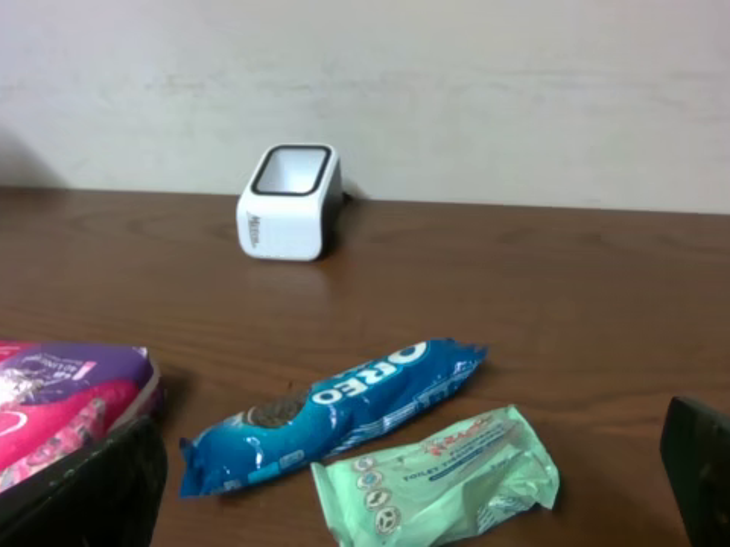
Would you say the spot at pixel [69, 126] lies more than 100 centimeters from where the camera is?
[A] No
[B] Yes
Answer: A
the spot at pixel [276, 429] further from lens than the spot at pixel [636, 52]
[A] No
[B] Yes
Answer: A
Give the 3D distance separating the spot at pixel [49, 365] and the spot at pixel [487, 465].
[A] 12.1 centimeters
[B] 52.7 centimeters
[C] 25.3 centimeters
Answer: C
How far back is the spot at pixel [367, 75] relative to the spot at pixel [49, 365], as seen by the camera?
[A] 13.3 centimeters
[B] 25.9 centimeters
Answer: B
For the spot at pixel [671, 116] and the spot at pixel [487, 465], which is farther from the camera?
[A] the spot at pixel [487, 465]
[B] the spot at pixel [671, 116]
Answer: B
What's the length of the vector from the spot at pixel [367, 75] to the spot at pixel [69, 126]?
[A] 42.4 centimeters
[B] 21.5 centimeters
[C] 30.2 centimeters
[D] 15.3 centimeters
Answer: A
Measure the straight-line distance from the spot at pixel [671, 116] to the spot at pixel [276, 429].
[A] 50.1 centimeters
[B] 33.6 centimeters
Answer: A
